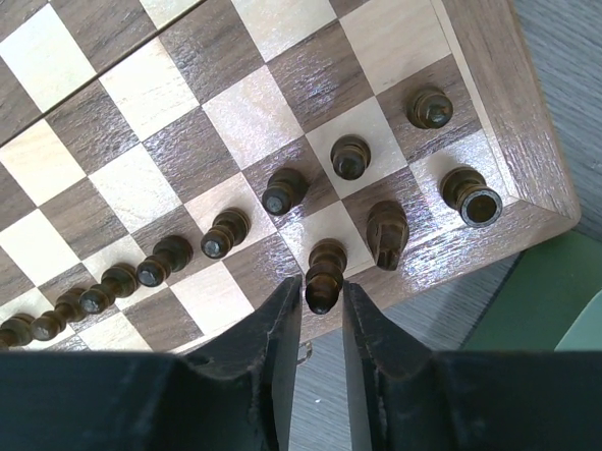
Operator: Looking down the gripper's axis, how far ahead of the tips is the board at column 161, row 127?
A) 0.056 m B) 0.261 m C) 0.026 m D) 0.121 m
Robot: A
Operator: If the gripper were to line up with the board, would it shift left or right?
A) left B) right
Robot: A
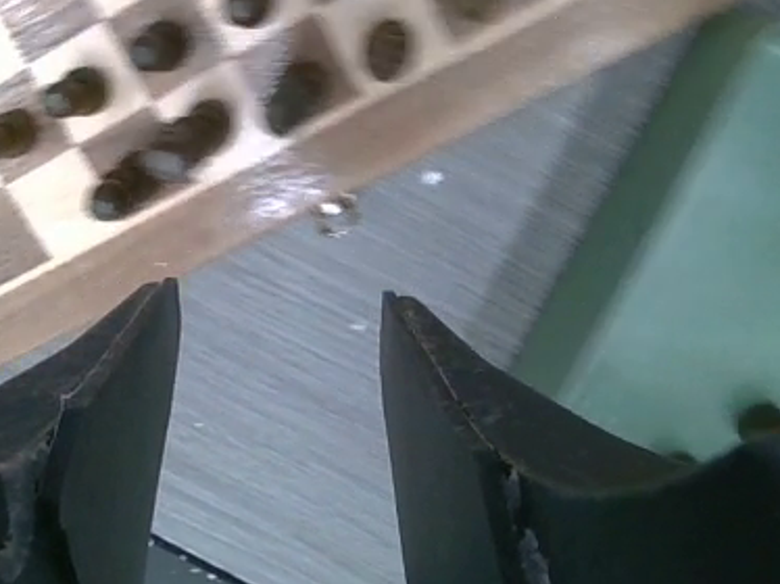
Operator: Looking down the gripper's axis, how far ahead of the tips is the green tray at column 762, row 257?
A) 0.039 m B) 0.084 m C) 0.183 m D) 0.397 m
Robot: B
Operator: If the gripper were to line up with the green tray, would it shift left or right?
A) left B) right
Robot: B
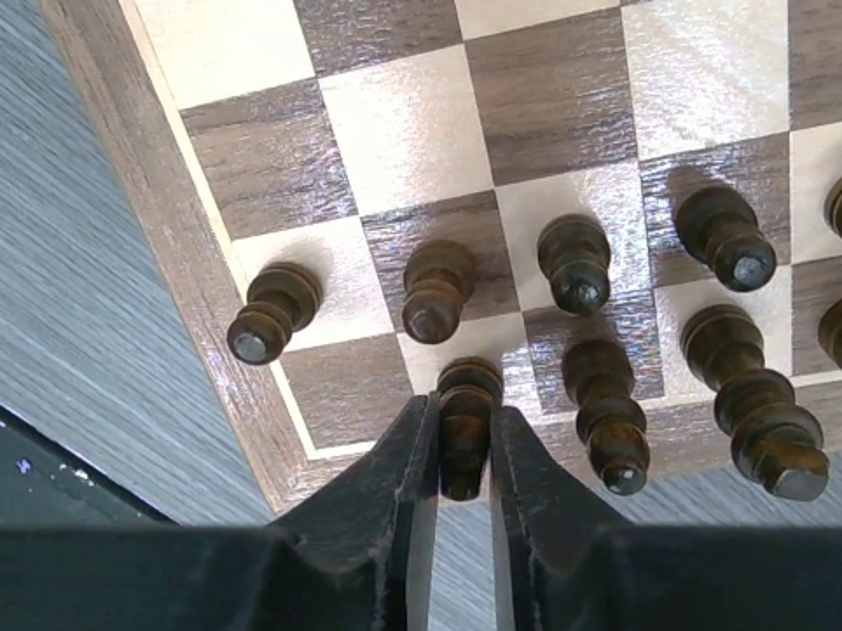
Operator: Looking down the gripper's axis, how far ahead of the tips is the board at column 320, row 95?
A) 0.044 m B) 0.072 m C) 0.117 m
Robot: A
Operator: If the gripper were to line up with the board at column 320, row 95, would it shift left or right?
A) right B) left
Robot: B
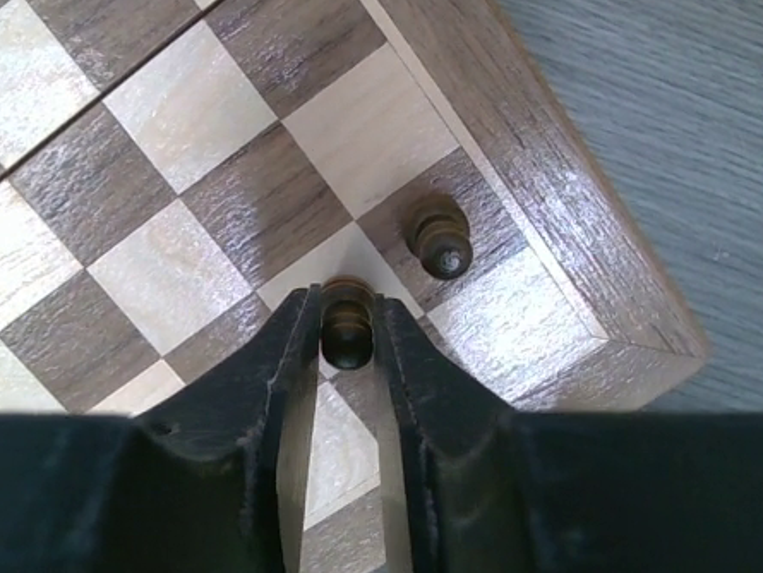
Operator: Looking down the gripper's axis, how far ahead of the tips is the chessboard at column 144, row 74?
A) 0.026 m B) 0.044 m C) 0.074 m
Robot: B
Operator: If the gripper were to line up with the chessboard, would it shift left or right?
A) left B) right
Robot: A
